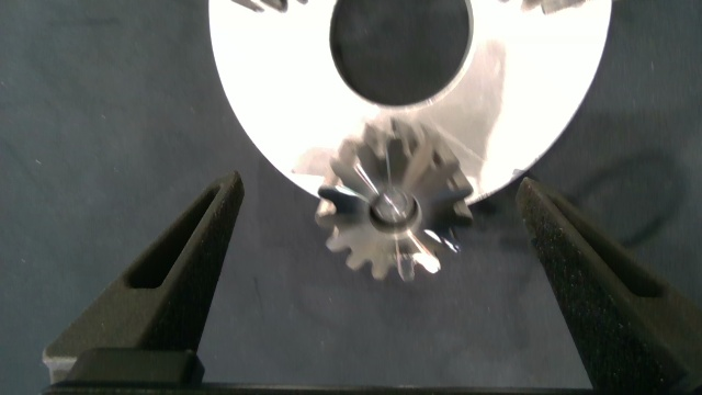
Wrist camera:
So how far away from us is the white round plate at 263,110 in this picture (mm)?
Approximately 143 millimeters.
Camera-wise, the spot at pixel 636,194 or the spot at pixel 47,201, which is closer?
The spot at pixel 636,194.
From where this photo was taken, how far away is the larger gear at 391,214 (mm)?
Approximately 107 millimeters.
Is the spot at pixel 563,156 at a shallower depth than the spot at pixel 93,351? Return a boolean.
False
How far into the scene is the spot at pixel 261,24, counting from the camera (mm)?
Approximately 134 millimeters.
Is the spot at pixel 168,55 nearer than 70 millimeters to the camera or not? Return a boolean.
False
